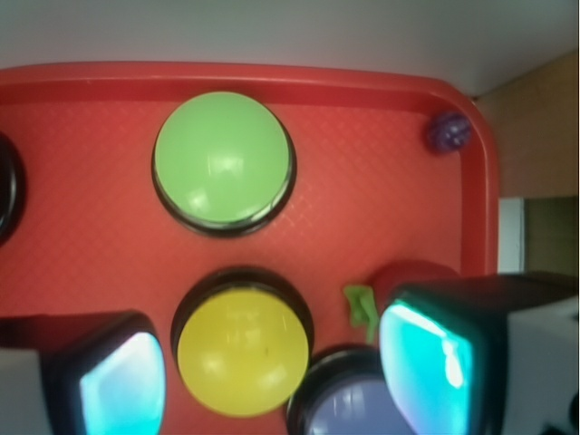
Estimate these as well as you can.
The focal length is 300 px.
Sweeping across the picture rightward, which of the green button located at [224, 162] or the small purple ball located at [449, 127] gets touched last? the small purple ball
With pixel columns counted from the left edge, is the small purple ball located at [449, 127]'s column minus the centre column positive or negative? positive
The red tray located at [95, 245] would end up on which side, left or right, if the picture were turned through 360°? left
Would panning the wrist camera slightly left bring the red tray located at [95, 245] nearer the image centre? yes
